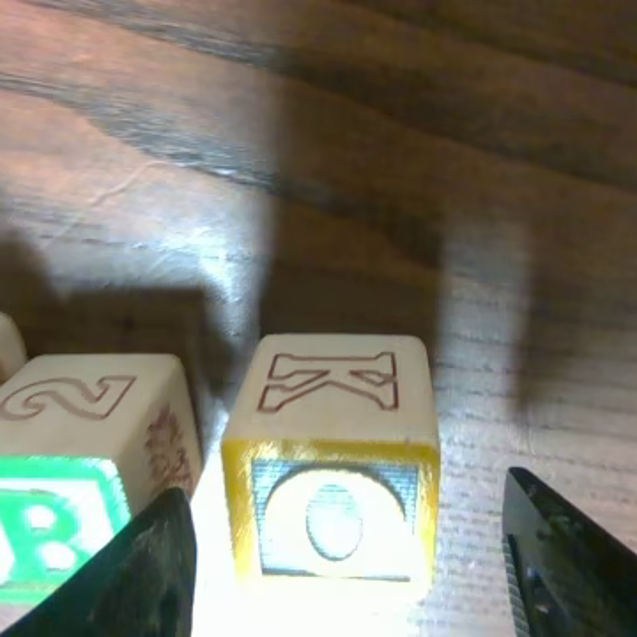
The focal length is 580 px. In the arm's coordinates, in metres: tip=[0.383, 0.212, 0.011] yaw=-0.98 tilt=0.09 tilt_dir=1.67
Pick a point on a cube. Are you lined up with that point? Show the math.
Cube: at (330, 441)
Going straight down, the gripper lands at: (329, 526)
Error right in the picture ≈ 0.002 m
Error up in the picture ≈ 0.024 m
Picture right, in the arm's axes = (cos(yaw), sin(yaw)) = (cos(-0.98), sin(-0.98)) = (0.557, -0.830)
Picture up, in the arm's axes = (-sin(yaw), cos(yaw)) = (0.830, 0.557)
Move = error right × picture right + error up × picture up = 0.002 × (0.557, -0.830) + 0.024 × (0.830, 0.557) = (0.021, 0.012) m
New position = tip + move = (0.383, 0.212) + (0.021, 0.012) = (0.404, 0.224) m
Distance to move = √(0.021² + 0.012²) = 0.024 m
Lined up (within 0.02 m)? 0.024 ≥ 0.02, so no
